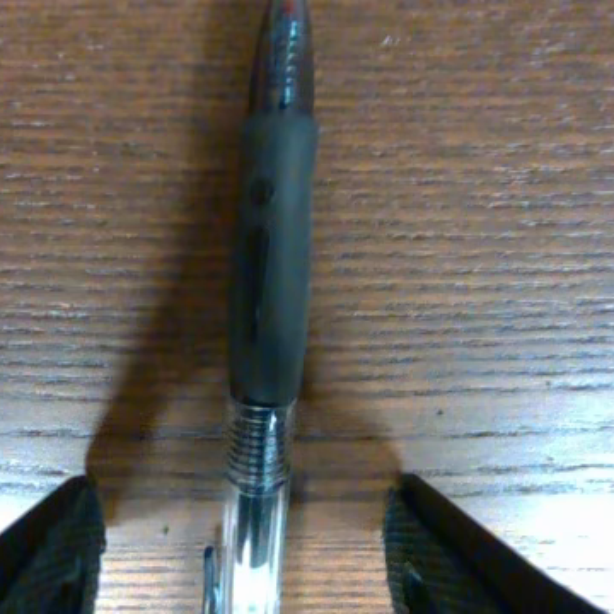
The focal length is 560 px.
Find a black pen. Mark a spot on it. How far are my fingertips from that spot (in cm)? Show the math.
Where the fingertips would meet: at (245, 503), depth: about 9.5 cm
Black pen: at (270, 287), depth: about 7.8 cm
Ahead = object depth - fingertip depth = 7.8 - 9.5 = -1.7 cm
Right of the fingertips: about 0.4 cm
Down from the fingertips: about -3.7 cm
Straight-line distance = sqrt(ahead^2 + right^2 + down^2) = sqrt((-1.7)^2 + 0.4^2 + (-3.7)^2) = 4.1 cm
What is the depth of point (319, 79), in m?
0.080
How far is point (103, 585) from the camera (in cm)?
10.3
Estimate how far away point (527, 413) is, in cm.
9.2
